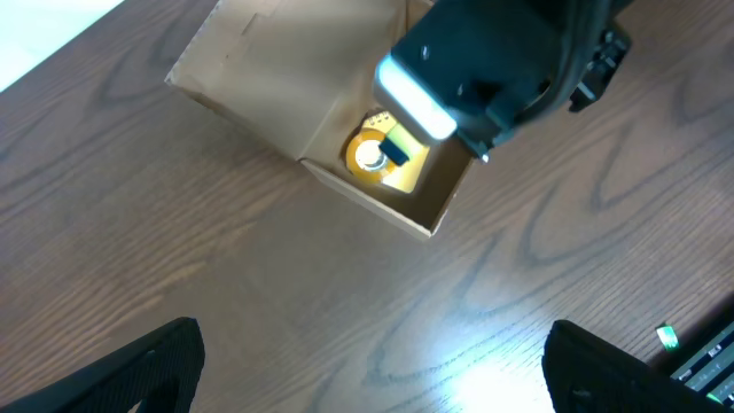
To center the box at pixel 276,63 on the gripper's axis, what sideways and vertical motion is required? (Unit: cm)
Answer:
9.0 cm to the left, 3.9 cm up.
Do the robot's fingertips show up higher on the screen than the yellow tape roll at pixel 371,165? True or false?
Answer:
False.
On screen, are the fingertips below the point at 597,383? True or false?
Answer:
False.
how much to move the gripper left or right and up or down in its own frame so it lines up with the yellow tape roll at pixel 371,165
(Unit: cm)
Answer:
0.1 cm to the right, 6.4 cm down.
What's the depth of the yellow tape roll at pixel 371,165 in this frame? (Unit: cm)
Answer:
39.9 cm.
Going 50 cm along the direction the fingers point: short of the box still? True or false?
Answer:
False.
